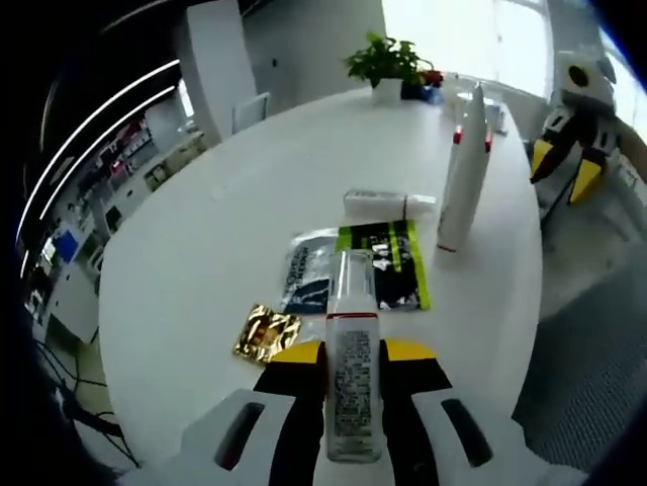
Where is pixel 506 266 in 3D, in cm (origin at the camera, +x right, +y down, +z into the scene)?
(19.4, 2.1, 20.1)

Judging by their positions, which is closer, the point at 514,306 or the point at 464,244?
the point at 514,306

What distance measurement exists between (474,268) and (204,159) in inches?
37.21

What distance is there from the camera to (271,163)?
18.49 inches

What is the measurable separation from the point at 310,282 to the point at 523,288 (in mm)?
246

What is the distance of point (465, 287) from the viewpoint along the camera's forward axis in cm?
19.7

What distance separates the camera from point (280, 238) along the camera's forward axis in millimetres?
285

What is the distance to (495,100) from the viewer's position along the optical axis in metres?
0.533

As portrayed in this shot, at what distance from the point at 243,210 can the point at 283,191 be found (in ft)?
0.266

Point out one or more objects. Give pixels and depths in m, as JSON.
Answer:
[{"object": "flat tube", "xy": [389, 205], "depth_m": 0.262}, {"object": "table", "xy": [202, 253], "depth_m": 0.292}]

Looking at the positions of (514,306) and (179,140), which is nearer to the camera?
(514,306)

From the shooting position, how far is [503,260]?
206 mm

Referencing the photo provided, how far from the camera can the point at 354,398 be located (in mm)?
84

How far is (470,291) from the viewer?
193 mm

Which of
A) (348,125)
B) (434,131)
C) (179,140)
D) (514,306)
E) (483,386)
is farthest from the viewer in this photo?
(179,140)

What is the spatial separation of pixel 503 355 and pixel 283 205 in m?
0.362

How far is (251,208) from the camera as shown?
0.350 meters

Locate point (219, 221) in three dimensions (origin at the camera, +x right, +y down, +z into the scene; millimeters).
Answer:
(-227, -50, 343)
